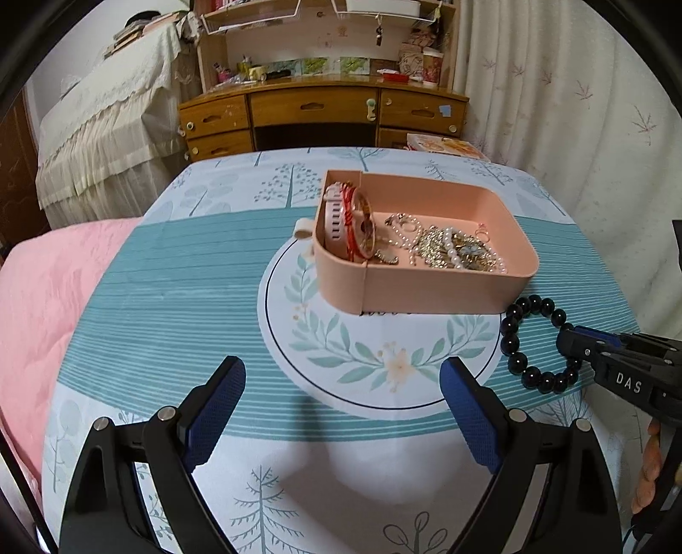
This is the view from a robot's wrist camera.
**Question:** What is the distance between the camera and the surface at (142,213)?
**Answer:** Approx. 106.3 cm.

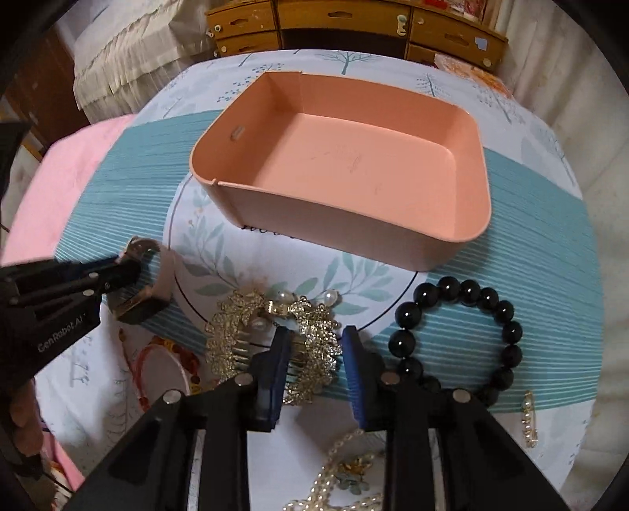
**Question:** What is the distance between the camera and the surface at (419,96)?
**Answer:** Approx. 13.5 cm.

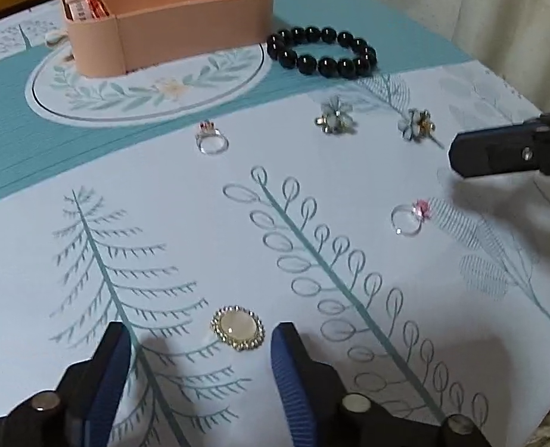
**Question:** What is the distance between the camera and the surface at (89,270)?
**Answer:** Approx. 14.2 cm.

